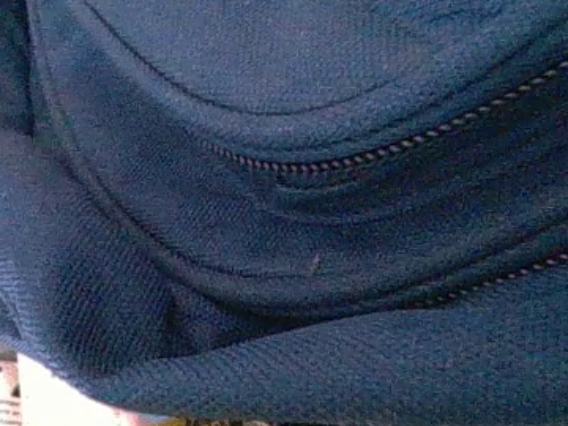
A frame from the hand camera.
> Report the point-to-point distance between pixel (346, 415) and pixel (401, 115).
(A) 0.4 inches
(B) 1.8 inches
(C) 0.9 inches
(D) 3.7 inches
B
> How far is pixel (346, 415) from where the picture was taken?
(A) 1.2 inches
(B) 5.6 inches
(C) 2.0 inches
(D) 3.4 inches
D
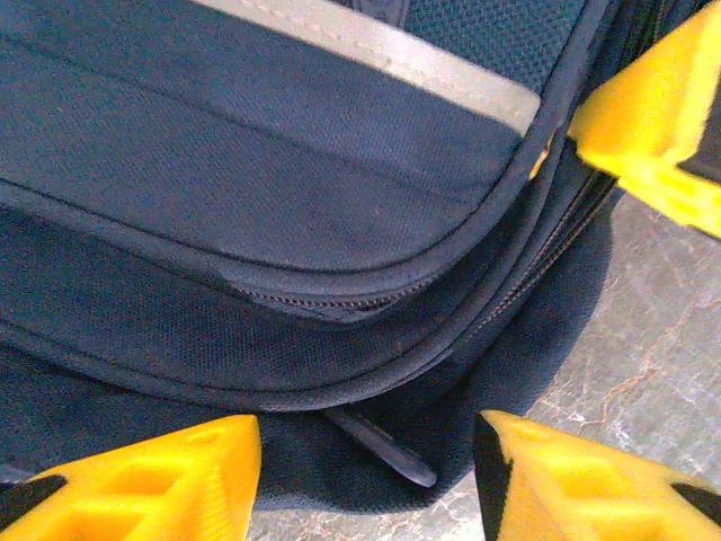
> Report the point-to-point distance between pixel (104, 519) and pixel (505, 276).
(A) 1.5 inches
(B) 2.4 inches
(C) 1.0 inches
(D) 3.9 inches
D
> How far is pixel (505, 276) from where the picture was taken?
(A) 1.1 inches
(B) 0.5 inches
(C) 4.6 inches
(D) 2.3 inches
C
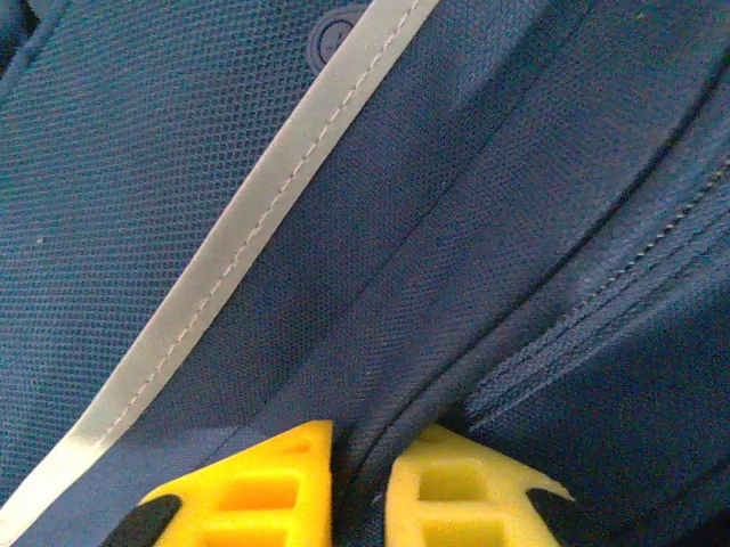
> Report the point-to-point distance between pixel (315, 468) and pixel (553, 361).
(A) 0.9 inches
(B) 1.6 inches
B
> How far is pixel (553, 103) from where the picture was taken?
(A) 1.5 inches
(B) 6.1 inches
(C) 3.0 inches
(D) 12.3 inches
C
